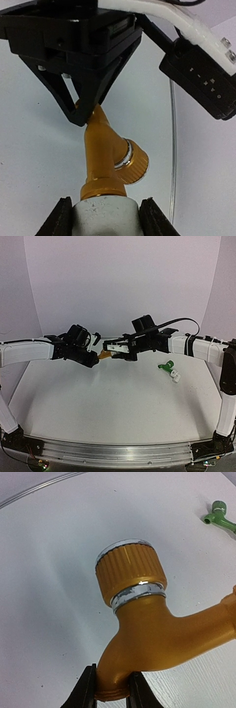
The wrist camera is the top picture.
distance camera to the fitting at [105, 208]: 8.0 centimeters.
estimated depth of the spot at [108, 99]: 39.1 centimeters.
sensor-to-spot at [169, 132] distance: 51.5 centimeters.
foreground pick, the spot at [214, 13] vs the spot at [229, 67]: The spot at [229, 67].
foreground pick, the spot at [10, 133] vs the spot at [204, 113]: The spot at [10, 133].
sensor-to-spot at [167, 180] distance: 46.2 centimeters.
